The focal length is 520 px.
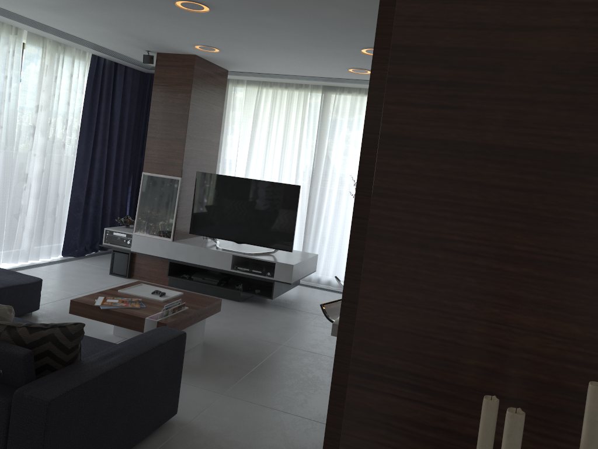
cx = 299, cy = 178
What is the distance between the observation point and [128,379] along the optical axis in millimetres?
2397

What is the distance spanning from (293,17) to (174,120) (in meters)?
2.40

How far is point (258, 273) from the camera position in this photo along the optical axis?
527 centimetres

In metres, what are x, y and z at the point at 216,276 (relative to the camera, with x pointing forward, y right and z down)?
(5.59, -0.89, 1.06)

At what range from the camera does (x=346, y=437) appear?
2.38 feet

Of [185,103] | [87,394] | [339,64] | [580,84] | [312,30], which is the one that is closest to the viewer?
[580,84]

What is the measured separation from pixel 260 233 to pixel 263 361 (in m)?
1.80

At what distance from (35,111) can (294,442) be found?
4628mm

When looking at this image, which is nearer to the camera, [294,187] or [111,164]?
[294,187]

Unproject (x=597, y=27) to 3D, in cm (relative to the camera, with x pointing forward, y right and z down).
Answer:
(64, 37, -19)

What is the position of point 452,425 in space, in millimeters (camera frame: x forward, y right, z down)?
(680, 203, 326)

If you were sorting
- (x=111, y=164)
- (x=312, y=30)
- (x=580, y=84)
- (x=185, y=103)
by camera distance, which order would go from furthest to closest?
(x=111, y=164), (x=185, y=103), (x=312, y=30), (x=580, y=84)

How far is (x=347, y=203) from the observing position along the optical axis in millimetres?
6546

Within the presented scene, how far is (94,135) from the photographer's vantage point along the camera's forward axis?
6.70 m

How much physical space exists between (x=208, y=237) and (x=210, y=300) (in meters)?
1.65

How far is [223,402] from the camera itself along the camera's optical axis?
315 centimetres

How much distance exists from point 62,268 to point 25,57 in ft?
7.76

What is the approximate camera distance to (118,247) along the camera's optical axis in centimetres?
589

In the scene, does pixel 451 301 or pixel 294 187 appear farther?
pixel 294 187

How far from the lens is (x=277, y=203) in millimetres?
5438

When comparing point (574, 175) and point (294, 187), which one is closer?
point (574, 175)

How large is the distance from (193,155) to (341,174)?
1883 mm

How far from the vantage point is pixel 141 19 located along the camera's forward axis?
4.35 metres
